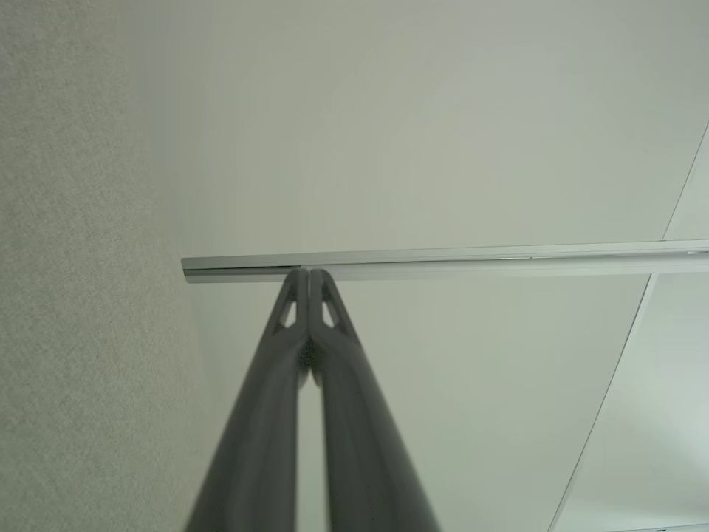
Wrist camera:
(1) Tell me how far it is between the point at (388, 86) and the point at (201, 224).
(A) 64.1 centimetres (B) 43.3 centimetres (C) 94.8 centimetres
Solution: B
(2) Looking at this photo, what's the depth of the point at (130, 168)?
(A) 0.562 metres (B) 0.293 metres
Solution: B
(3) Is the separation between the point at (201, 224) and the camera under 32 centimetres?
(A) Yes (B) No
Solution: B
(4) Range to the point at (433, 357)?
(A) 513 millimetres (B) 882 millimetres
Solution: B
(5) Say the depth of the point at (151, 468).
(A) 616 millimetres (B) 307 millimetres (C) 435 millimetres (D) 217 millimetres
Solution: B
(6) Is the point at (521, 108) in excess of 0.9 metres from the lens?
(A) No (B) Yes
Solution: A
